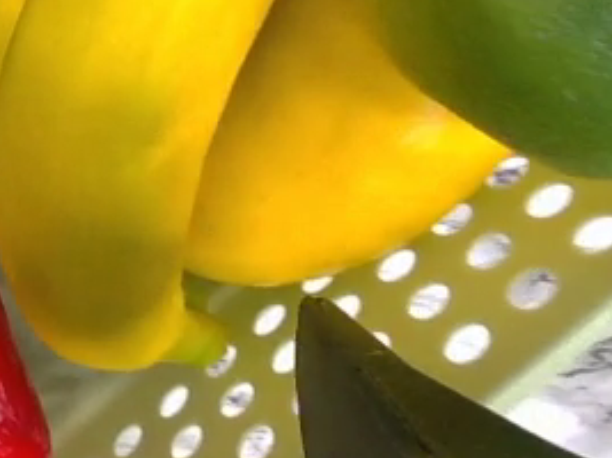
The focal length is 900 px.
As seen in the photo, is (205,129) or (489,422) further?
(205,129)

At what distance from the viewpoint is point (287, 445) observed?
0.176 metres

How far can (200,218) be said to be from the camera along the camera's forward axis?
0.550ft

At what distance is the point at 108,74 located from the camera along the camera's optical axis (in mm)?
129

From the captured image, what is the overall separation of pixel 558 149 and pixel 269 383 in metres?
0.092

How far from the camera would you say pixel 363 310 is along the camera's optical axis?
0.188 meters

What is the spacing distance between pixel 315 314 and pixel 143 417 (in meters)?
0.091

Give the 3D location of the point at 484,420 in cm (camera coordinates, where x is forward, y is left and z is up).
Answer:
(9.6, -1.8, -2.0)

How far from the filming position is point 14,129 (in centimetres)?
13.5

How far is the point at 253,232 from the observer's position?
0.552 ft

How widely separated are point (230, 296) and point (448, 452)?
0.451ft

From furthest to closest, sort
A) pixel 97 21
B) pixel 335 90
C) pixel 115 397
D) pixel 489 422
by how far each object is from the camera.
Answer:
pixel 115 397 > pixel 335 90 > pixel 97 21 > pixel 489 422

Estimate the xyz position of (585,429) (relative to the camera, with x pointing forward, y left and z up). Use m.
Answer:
(0.279, -0.081, -0.059)

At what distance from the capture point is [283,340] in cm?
19.8

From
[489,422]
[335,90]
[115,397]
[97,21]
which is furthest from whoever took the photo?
[115,397]

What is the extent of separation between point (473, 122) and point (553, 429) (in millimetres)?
172

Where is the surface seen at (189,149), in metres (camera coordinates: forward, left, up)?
(0.141, 0.019, 0.012)

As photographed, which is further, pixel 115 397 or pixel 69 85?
pixel 115 397

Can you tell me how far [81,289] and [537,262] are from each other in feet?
0.266

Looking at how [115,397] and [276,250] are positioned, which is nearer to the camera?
[276,250]

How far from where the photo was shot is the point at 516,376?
0.510ft

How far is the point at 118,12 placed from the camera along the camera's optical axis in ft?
0.416

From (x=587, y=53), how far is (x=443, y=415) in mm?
46
